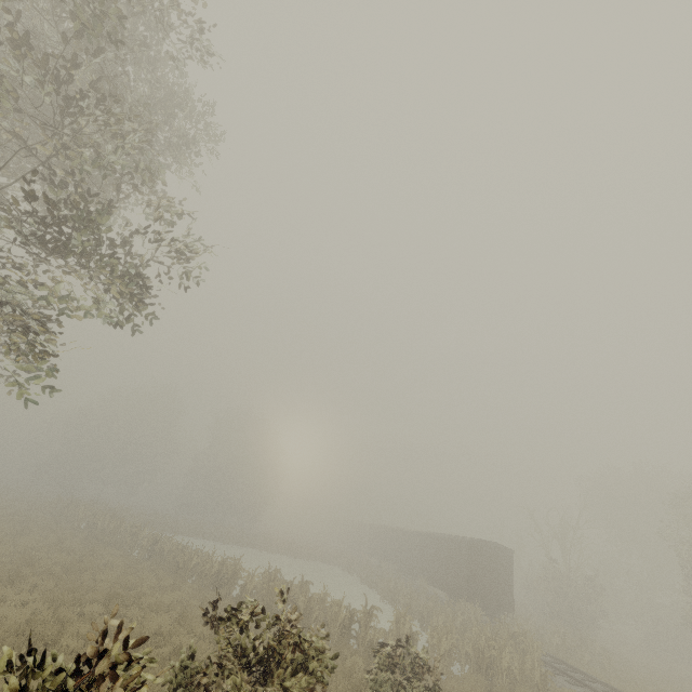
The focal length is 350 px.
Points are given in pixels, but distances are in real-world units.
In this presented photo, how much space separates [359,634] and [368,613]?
0.82 m

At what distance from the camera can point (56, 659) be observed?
329 centimetres

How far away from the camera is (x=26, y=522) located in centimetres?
2195

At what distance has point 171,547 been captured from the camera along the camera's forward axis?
21.3m

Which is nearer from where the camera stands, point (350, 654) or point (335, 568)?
point (350, 654)

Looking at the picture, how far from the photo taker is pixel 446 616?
749 inches

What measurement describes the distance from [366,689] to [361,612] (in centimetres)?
482

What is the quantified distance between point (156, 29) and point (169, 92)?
2.35 meters

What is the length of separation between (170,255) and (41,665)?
6966 mm

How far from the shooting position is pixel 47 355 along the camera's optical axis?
584cm

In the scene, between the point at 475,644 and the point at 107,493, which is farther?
the point at 107,493

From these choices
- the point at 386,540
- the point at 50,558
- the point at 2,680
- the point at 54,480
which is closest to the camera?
the point at 2,680

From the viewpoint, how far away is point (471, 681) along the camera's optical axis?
12.3 m

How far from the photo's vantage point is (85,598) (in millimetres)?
12188

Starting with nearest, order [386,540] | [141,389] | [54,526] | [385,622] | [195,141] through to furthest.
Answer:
[195,141]
[385,622]
[54,526]
[386,540]
[141,389]

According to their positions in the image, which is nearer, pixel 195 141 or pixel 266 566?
pixel 195 141
